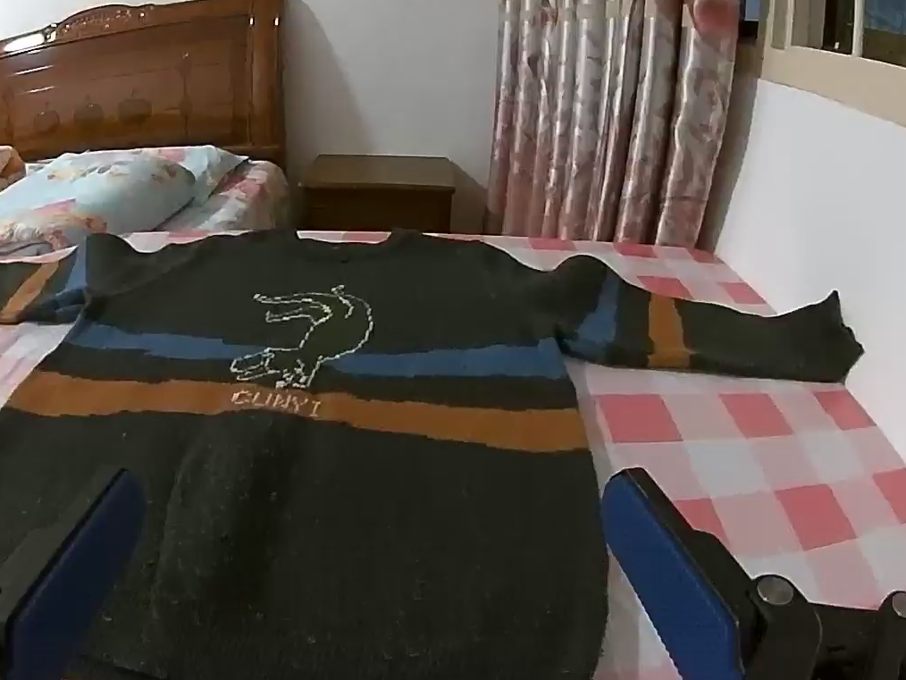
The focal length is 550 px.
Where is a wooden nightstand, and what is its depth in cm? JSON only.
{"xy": [348, 190], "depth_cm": 162.7}
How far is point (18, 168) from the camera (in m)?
1.385
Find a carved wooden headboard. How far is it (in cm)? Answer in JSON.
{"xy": [170, 73], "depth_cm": 172.1}
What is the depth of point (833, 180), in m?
0.389
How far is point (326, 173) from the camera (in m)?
1.706
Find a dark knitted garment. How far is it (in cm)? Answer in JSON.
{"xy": [373, 561], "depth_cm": 25.5}
